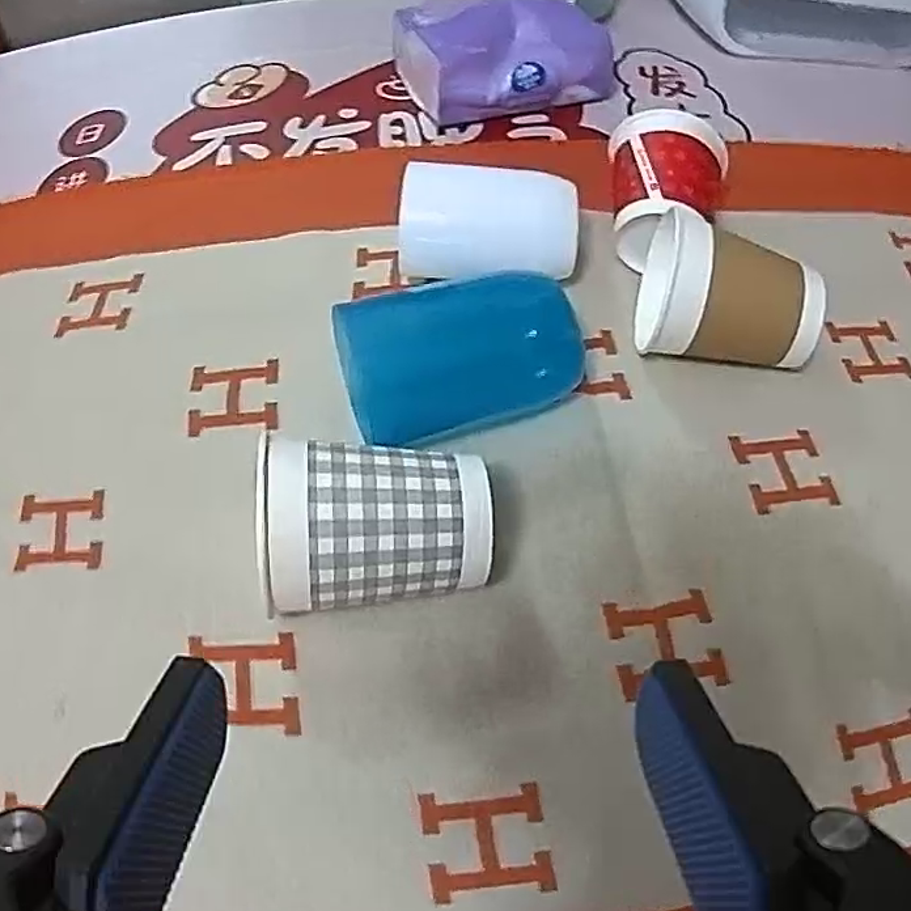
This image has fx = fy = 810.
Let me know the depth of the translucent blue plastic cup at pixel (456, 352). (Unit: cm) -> 35.1 centimetres
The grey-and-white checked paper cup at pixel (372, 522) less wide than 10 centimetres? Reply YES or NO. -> YES
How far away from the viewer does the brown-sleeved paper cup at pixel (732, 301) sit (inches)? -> 14.5 inches
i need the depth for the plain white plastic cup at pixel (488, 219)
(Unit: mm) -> 405 millimetres
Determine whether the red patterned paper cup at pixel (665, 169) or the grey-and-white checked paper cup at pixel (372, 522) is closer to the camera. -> The grey-and-white checked paper cup
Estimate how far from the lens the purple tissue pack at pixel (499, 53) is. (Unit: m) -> 0.510 metres
